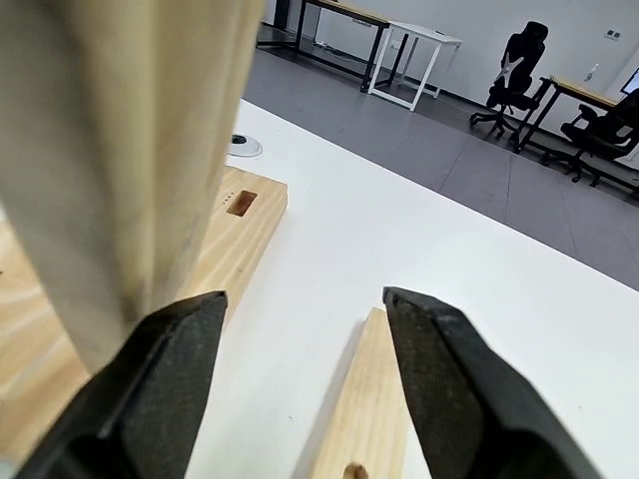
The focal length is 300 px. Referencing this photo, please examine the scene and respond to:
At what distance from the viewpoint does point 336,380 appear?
0.589 feet

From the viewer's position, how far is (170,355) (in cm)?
6.2

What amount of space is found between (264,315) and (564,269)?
0.33m

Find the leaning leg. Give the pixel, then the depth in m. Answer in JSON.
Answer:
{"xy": [120, 151], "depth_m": 0.055}

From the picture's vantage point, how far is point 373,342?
179 mm

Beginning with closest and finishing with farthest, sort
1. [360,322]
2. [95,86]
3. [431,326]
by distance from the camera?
[95,86], [431,326], [360,322]

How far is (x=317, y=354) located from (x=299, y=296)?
0.148 feet

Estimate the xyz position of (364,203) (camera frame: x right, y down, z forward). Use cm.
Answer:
(5.2, -6.3, 32.7)

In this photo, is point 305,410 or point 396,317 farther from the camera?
point 305,410

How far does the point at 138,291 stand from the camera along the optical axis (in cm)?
7.6

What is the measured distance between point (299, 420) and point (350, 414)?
0.03m

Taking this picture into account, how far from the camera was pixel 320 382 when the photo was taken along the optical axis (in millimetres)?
176

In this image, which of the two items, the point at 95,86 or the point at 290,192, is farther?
the point at 290,192

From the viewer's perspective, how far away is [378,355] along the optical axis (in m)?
0.17

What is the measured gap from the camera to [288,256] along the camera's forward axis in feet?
0.79

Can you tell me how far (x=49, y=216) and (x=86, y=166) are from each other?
0.058 ft

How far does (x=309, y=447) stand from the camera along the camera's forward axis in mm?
150

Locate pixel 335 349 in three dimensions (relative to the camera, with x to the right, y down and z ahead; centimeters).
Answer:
(1.2, 5.7, 19.4)
